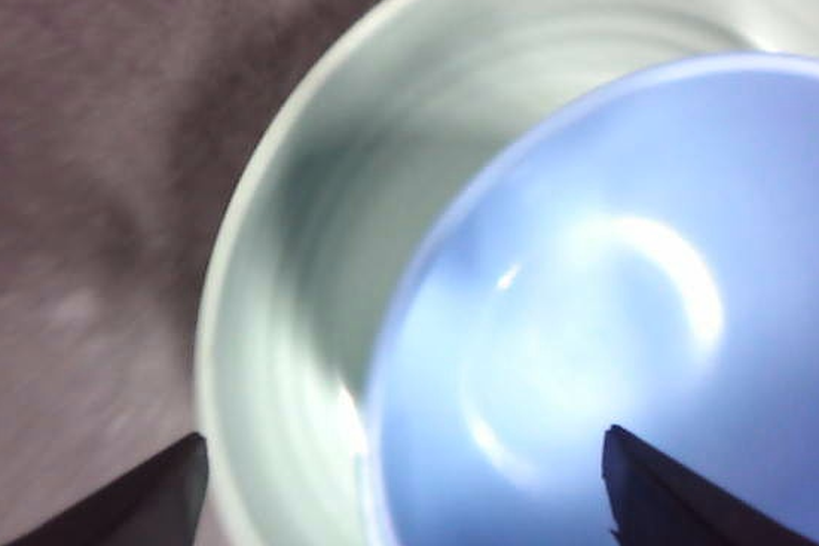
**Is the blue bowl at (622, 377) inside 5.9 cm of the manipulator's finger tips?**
no

